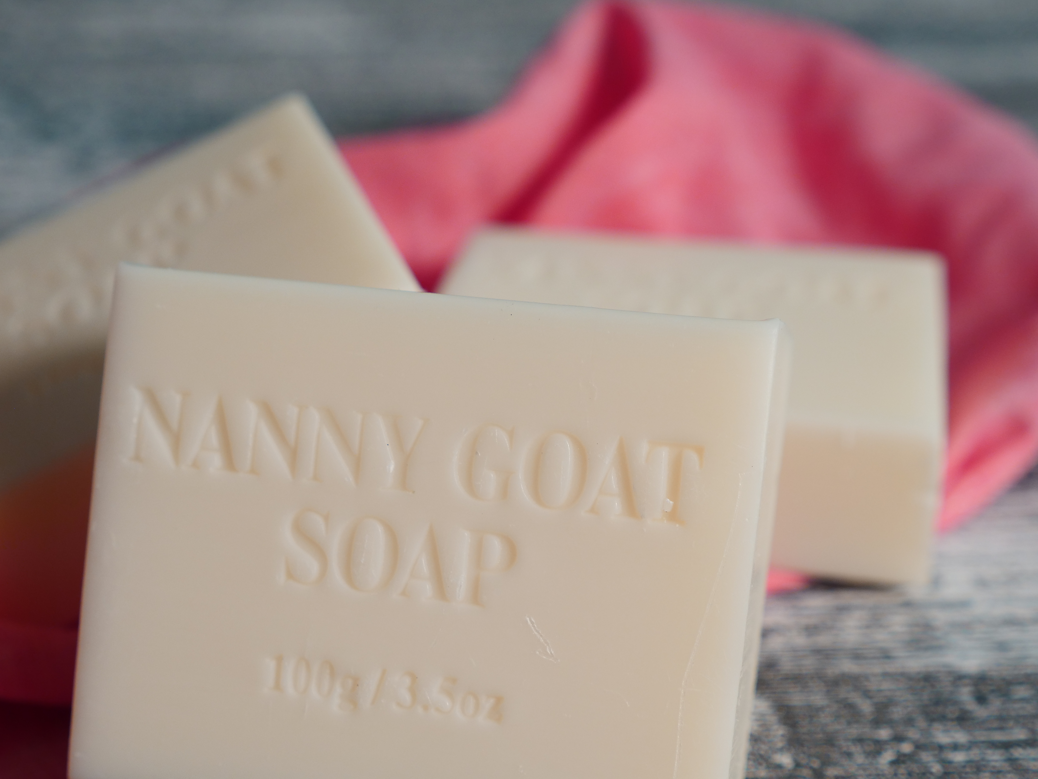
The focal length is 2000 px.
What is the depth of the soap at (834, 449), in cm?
29.7
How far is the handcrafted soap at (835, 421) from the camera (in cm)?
29.7
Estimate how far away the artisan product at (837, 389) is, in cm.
29.7
